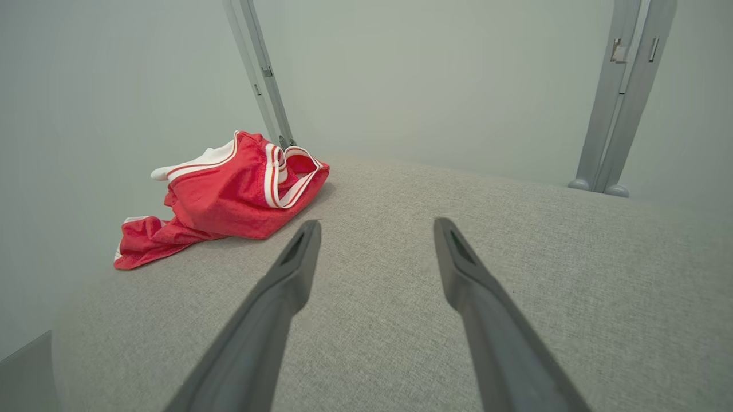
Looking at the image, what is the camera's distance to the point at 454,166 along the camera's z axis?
0.75 meters

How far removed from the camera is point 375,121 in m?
0.84

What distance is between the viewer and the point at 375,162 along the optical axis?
0.50 metres

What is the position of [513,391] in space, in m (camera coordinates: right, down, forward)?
(0.030, 0.038, 0.056)

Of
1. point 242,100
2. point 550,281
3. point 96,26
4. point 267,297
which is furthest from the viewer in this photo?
point 242,100

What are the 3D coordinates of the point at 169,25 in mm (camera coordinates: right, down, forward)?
(-528, -481, 733)

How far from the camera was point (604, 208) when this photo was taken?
292mm

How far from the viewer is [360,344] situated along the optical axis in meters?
0.21

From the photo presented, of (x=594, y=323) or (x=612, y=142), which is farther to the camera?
(x=612, y=142)

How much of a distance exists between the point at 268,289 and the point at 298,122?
1.08 m

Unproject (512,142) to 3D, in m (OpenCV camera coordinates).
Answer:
(0.329, -0.140, 0.633)

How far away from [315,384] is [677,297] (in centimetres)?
26.4

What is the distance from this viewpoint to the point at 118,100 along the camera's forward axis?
0.68 m

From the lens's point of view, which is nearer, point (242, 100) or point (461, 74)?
point (461, 74)

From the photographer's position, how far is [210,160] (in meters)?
0.38

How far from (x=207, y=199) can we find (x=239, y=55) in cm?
77.5

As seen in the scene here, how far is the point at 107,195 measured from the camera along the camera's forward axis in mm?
704

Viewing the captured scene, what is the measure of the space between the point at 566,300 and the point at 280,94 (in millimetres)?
1088

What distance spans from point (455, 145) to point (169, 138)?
0.79m

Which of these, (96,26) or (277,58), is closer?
(96,26)

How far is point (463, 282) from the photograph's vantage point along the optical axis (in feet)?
0.27

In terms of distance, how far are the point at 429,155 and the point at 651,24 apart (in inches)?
19.01

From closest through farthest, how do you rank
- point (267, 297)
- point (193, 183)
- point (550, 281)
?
point (267, 297) < point (550, 281) < point (193, 183)
